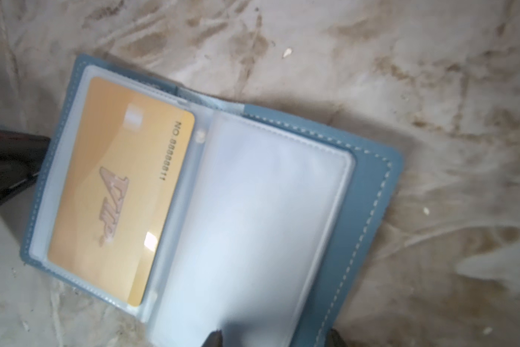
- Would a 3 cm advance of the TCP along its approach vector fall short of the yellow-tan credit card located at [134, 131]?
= yes
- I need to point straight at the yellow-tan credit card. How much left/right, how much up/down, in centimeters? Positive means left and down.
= 5.9, -6.4
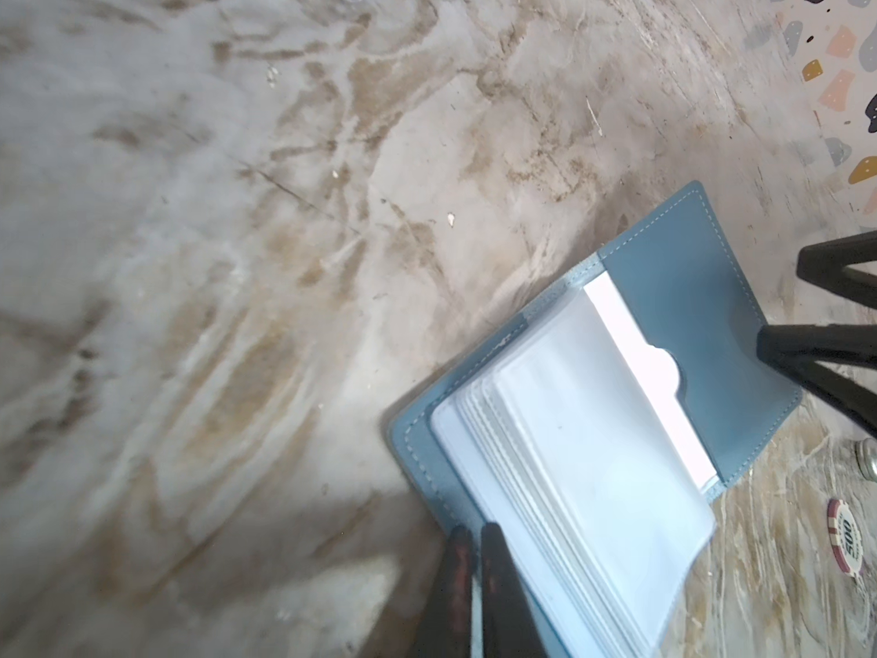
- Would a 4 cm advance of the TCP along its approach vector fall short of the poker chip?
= yes
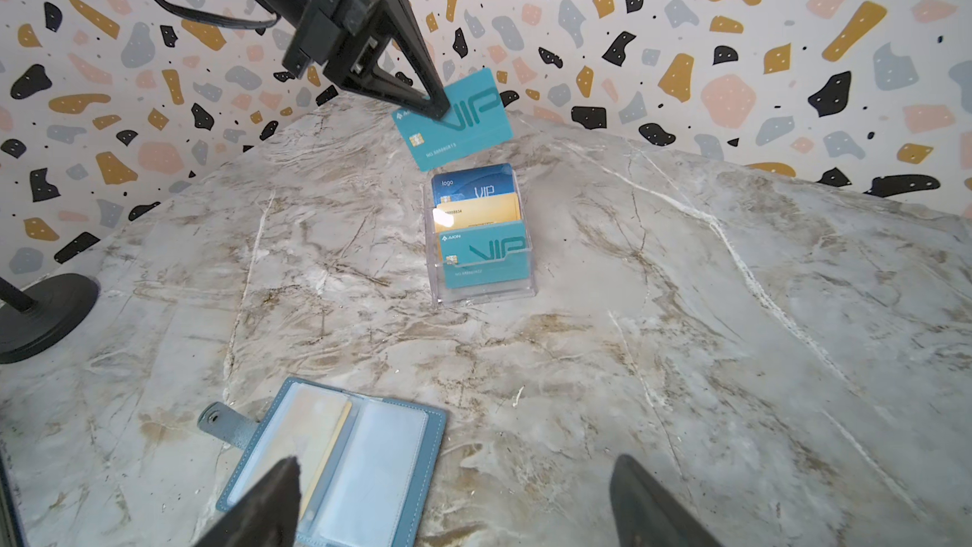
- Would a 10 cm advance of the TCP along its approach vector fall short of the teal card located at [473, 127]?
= yes
